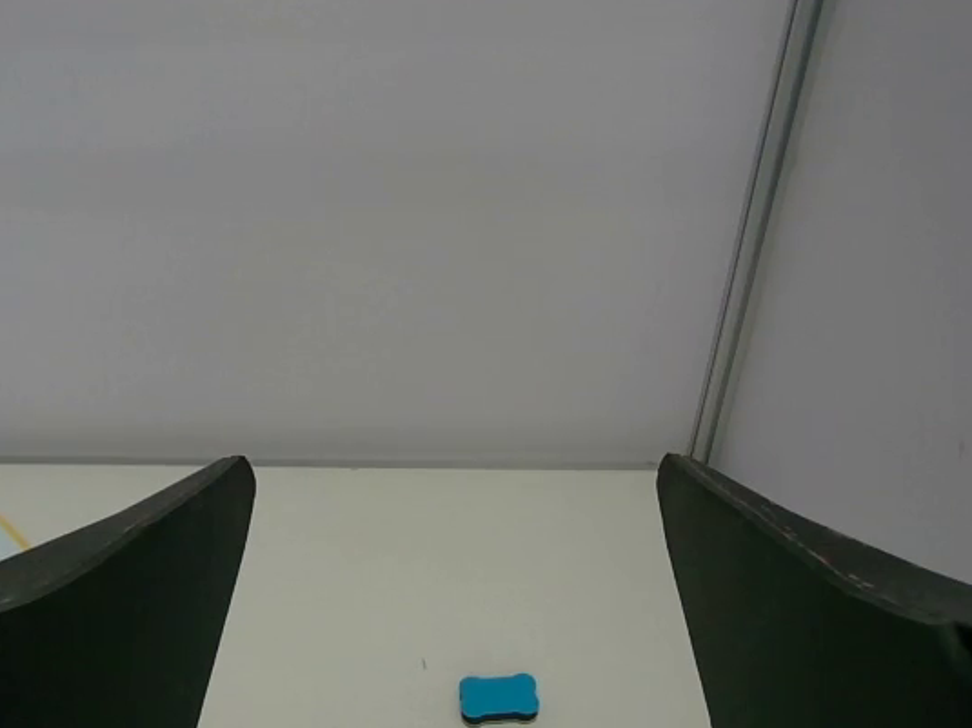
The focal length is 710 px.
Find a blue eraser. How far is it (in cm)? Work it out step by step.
Pixel: (489, 699)
Endpoints: (460, 702), (536, 697)
Size in pixels = sqrt((536 - 460)**2 + (702 - 697)**2) = 76 px
Real size ~ 7.0 cm
Distance = focal length * real size / size in pixels = 710 * 7.0 / 76 = 65.4 cm
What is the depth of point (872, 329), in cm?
57.8
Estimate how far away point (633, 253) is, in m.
0.791
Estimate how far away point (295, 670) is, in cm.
69.4
